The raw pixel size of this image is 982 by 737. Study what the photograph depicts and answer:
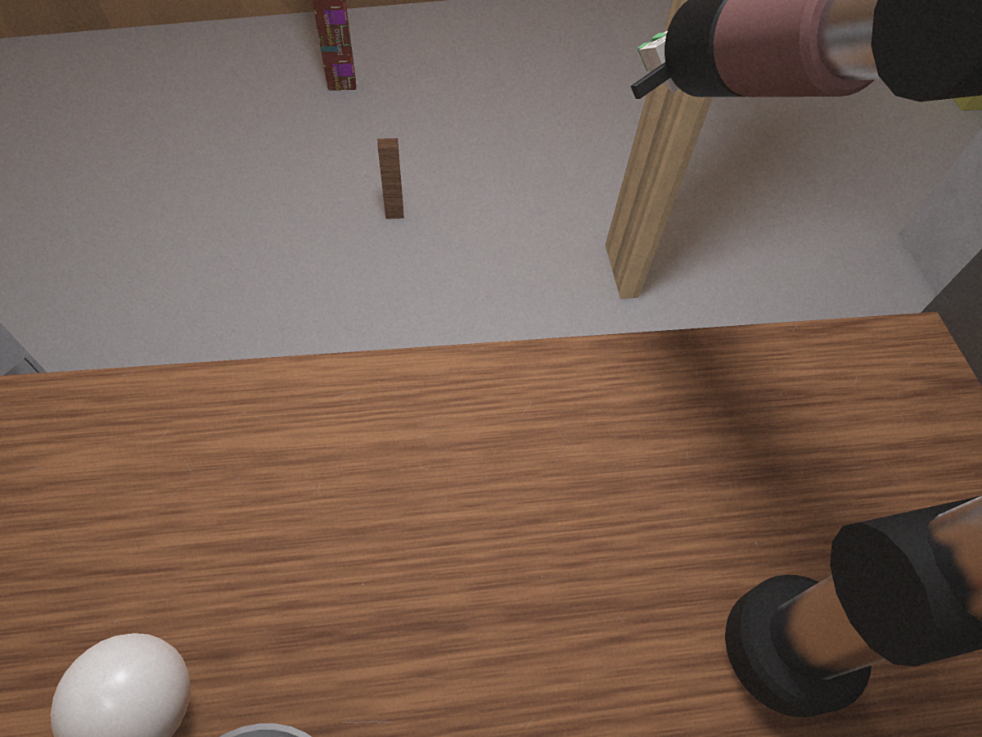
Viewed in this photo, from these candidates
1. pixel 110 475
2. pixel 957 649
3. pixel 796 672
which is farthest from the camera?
pixel 110 475

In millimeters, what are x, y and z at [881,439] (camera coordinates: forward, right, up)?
(518, 302, -55)

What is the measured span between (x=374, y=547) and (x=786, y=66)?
1.214ft

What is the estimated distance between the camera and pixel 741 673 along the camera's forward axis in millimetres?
410

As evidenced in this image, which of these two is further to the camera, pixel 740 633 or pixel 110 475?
pixel 110 475

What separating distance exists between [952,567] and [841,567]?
55mm

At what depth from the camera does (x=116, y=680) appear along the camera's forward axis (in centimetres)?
34.2

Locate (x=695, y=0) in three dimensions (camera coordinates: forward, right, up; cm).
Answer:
(39.6, 12.1, 21.7)

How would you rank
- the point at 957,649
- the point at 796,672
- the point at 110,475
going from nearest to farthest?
the point at 957,649 < the point at 796,672 < the point at 110,475

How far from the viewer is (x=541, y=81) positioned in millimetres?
2215

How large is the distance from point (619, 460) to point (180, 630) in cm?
31.4

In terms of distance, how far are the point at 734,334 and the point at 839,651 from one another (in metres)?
0.284

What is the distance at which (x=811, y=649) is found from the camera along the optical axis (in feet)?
1.187

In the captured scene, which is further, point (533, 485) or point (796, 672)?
point (533, 485)

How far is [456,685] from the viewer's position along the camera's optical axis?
0.409m

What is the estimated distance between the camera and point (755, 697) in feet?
1.340

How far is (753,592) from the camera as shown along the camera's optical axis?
41.7cm

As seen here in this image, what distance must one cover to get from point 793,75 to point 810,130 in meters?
2.108

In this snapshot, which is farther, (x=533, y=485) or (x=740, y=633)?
(x=533, y=485)

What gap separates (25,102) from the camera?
2.028 metres

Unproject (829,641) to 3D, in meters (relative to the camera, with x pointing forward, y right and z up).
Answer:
(0.344, 0.174, -0.140)

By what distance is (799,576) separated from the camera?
0.423m

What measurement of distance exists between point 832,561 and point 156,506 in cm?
41.6
